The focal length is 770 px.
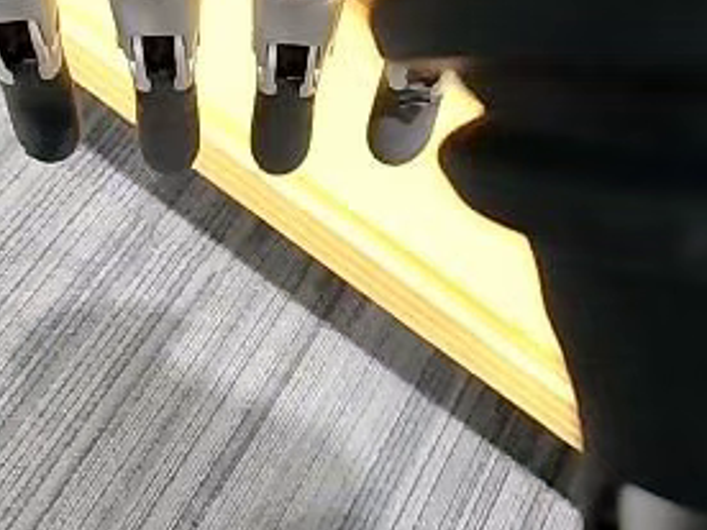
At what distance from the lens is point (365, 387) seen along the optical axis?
0.649 metres

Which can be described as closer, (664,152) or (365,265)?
(664,152)

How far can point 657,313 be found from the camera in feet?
0.193

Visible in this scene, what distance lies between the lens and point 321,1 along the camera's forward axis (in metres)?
0.124

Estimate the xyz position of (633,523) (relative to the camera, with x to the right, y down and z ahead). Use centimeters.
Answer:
(2.3, 2.2, 6.8)

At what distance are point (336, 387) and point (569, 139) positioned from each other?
0.591m

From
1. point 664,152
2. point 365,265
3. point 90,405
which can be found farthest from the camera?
point 90,405

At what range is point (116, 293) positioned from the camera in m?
0.597

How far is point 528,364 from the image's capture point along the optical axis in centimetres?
48.9

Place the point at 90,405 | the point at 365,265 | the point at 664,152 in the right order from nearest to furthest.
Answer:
the point at 664,152 < the point at 365,265 < the point at 90,405

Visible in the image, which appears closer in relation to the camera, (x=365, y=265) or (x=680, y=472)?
(x=680, y=472)

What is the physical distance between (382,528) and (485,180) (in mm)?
592

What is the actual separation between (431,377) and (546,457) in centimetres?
12.1

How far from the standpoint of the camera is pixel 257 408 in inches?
24.03

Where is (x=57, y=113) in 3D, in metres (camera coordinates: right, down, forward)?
(-0.059, -0.030, 0.148)

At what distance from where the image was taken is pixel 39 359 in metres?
0.560

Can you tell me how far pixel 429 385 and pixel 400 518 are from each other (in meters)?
0.113

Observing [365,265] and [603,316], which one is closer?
[603,316]

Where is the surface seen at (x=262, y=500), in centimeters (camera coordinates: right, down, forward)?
(-7.1, 18.3, 58.9)

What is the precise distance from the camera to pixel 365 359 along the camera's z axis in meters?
0.657

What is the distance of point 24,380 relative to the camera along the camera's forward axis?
1.808 ft

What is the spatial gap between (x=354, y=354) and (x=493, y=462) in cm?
14.7
